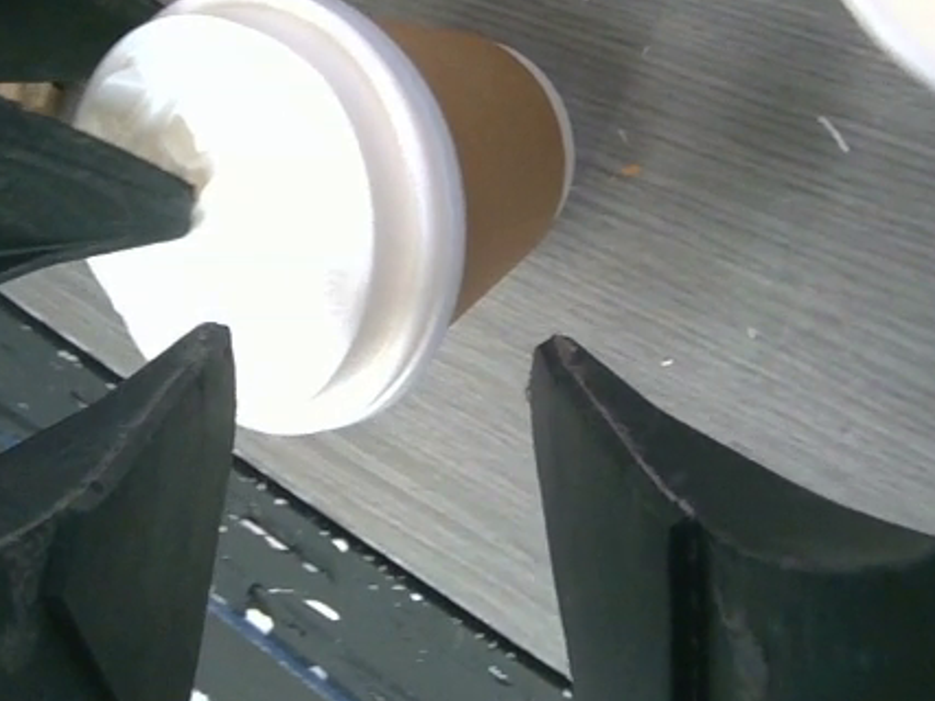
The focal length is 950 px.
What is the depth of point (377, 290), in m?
0.16
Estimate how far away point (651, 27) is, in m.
0.23
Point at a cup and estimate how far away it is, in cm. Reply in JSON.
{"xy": [362, 134], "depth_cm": 15.8}
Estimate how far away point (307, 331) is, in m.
0.17
